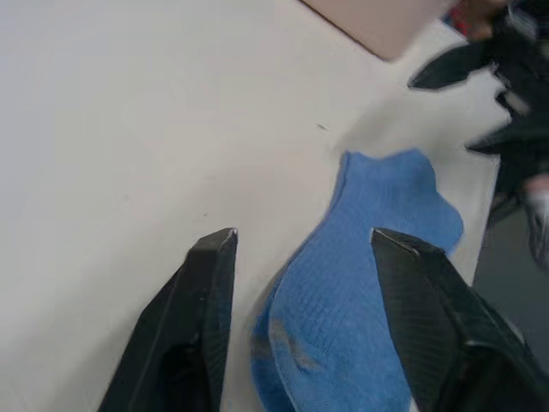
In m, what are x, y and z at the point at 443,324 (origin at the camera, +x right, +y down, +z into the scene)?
(0.030, 0.021, 0.061)

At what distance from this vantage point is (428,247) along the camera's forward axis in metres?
0.077

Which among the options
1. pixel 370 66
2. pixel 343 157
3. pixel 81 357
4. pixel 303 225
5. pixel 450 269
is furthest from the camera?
pixel 370 66

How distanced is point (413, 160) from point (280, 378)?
223 millimetres

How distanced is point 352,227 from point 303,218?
0.034 meters

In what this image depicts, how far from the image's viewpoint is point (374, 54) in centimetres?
41.9

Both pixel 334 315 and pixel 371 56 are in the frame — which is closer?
pixel 334 315

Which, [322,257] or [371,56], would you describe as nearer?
[322,257]

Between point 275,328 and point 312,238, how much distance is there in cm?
6.3

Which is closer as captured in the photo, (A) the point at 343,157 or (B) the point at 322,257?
(B) the point at 322,257

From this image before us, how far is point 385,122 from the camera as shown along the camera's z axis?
0.326 meters

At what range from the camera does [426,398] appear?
6.6 cm

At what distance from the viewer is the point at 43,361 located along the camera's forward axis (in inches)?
4.95

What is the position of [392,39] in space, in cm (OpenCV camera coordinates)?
(14.3, -19.9, 40.4)

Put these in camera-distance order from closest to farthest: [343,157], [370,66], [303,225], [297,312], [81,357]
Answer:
[81,357]
[297,312]
[303,225]
[343,157]
[370,66]

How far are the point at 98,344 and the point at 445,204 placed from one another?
26.1 cm

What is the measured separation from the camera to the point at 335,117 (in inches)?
11.80

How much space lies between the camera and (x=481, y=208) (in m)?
0.304

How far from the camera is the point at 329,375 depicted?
0.509 ft

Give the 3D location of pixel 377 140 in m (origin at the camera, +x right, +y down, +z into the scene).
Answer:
(0.093, -0.058, 0.302)

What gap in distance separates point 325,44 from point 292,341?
0.340m

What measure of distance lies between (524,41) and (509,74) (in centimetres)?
1.9

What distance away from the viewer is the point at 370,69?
38.9 cm
